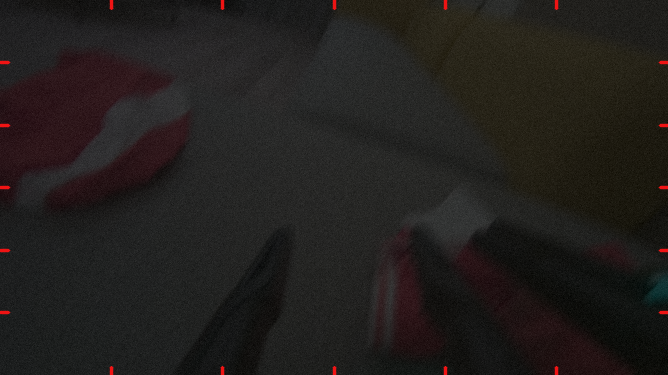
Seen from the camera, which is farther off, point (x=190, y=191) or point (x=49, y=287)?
Point (x=190, y=191)
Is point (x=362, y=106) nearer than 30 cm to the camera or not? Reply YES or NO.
NO
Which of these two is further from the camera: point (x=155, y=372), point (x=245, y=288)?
Point (x=155, y=372)
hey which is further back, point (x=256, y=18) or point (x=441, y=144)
Point (x=256, y=18)
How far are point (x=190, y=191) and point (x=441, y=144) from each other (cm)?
56.7 cm
